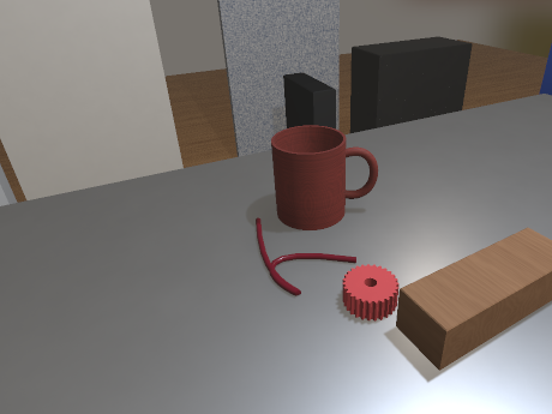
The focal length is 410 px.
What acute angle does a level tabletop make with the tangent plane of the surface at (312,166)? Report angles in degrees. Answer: 90 degrees
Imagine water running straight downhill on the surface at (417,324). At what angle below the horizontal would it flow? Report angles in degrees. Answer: 90 degrees
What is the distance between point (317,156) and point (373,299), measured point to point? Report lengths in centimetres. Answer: 15.2cm
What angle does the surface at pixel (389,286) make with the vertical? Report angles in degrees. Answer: 89 degrees
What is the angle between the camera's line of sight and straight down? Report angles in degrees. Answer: 58 degrees
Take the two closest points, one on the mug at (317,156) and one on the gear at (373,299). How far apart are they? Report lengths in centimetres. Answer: 9.2cm
